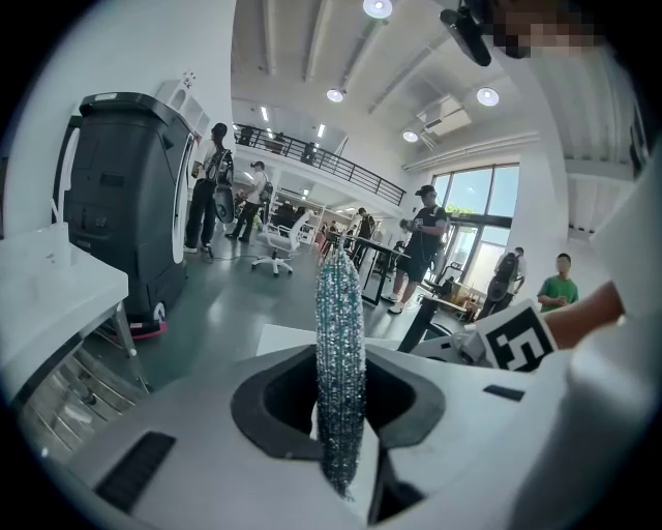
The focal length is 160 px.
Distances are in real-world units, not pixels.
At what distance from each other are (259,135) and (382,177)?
472.3 centimetres

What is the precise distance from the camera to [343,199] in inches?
219.27

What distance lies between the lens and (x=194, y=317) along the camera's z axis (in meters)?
0.75

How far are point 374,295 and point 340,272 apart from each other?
2.41 meters

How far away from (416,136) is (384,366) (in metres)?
6.12

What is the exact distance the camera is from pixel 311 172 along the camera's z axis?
4830mm

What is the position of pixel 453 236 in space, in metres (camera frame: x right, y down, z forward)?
(3.535, -0.829, 3.846)

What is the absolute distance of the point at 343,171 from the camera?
201.14 inches

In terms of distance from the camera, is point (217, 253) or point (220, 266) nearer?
point (220, 266)

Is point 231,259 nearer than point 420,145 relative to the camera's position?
Yes

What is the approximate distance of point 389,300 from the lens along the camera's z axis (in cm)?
254.6

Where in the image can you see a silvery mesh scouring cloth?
[338,332]

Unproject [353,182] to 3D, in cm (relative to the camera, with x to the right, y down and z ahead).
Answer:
(73.3, -297.6, 521.0)

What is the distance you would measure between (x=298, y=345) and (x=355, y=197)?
230.25 inches

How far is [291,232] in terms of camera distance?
1763mm

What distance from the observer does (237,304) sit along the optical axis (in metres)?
1.06

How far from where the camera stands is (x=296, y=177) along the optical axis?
500.2 cm

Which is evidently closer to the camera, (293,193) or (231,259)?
(231,259)
